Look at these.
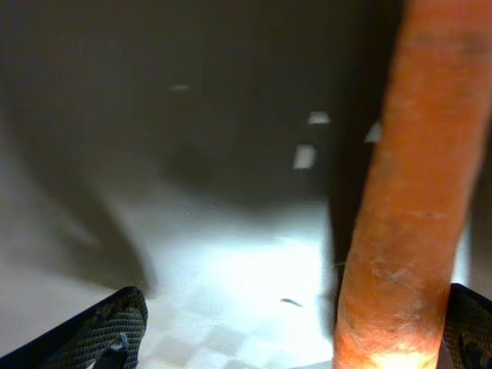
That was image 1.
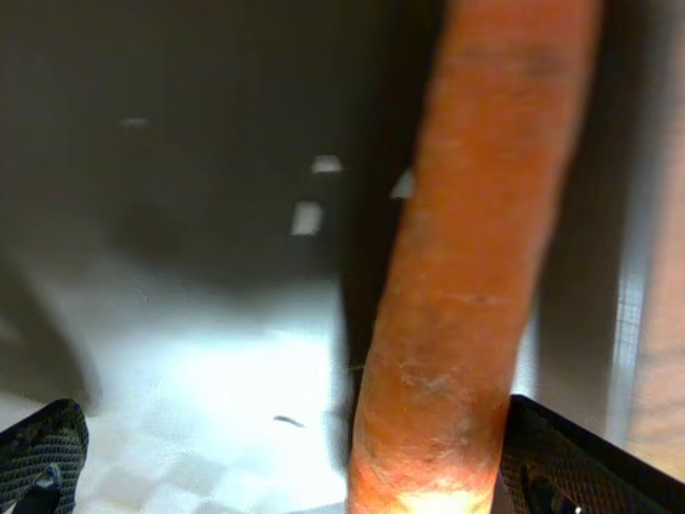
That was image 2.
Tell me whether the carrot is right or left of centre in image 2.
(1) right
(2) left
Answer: (1) right
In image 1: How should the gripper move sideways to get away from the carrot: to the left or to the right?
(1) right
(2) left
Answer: (2) left
